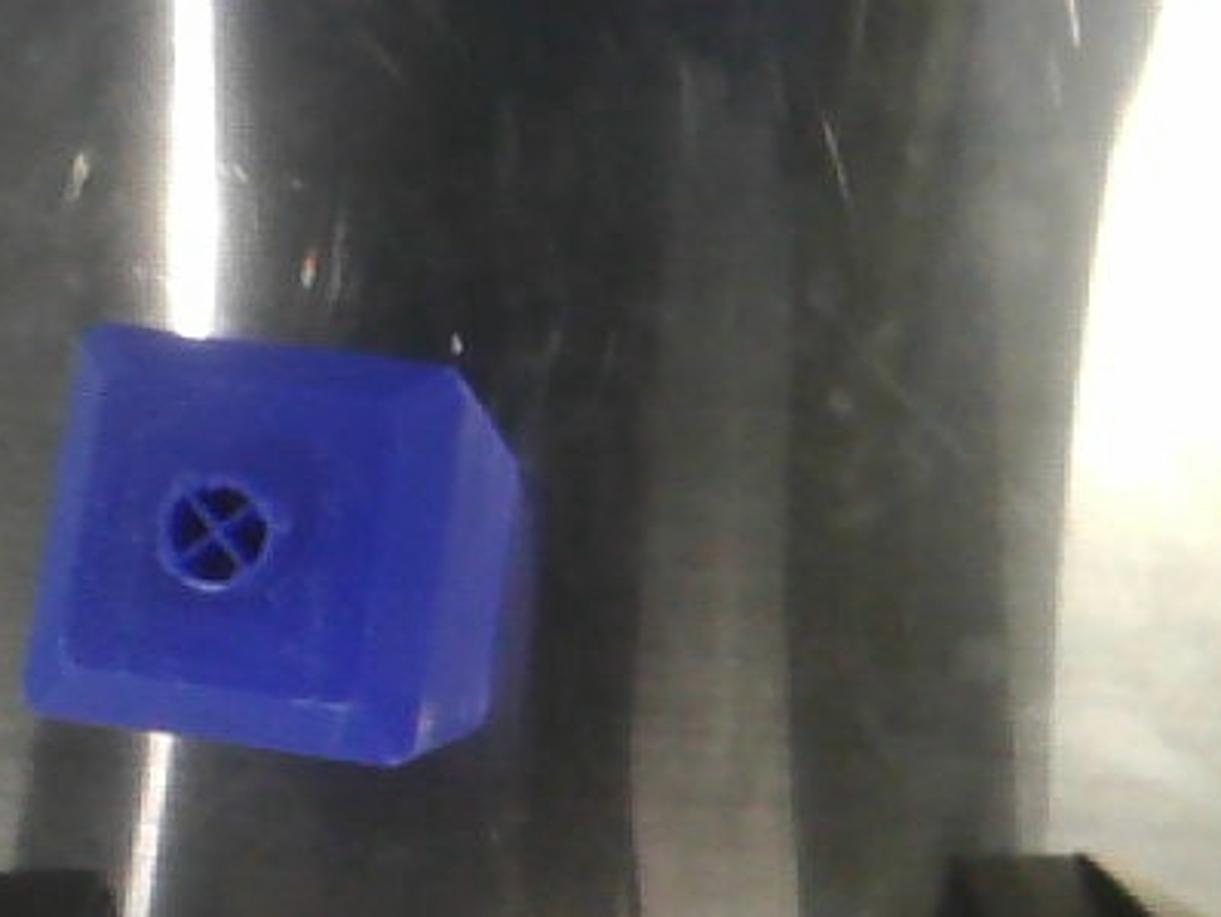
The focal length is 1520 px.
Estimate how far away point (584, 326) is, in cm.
24.2
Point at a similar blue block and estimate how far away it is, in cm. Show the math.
Pixel: (283, 525)
Opposite edges: (250, 742), (308, 351)
Apparent size = √((308 − 250)² + (742 − 351)²) = 395 px
Actual size ≈ 4.5 cm
Distance from the camera = focal length × actual size / apparent size = 1520 × 4.5 / 395 = 17.3 cm
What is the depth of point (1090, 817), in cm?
22.8
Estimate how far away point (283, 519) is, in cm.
16.6
